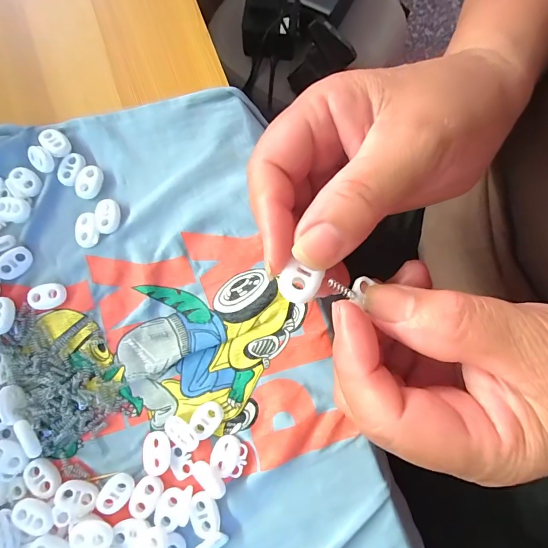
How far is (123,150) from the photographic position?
250 millimetres

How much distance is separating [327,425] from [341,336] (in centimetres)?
11.0

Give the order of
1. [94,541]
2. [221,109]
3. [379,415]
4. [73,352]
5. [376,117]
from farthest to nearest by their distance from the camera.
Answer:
[221,109] > [73,352] > [94,541] > [376,117] > [379,415]

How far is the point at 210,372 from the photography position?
22.1cm

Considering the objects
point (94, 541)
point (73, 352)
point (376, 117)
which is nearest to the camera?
point (376, 117)

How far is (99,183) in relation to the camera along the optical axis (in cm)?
24.2

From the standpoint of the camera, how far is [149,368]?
0.221m

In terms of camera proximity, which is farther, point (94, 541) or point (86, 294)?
point (86, 294)

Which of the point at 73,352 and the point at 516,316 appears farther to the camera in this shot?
the point at 73,352

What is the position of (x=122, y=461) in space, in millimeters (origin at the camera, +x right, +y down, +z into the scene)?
(-87, 107, 213)

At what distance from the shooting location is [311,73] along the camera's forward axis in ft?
1.666

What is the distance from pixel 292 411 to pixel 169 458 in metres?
0.074

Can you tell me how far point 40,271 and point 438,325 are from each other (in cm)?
23.0

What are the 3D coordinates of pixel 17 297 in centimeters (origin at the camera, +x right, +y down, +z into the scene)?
(-16.0, 1.5, 23.2)

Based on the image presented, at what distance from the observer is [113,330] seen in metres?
0.227

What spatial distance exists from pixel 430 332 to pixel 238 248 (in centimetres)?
13.8

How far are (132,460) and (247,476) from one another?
67 millimetres

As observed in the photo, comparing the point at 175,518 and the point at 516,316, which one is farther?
the point at 175,518

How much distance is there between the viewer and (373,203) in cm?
12.6

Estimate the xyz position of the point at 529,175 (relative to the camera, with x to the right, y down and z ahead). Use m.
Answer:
(0.142, -0.055, 0.205)

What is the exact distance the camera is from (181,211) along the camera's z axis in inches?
9.35

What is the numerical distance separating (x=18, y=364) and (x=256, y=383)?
0.141 meters

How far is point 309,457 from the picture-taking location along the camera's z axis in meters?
0.210
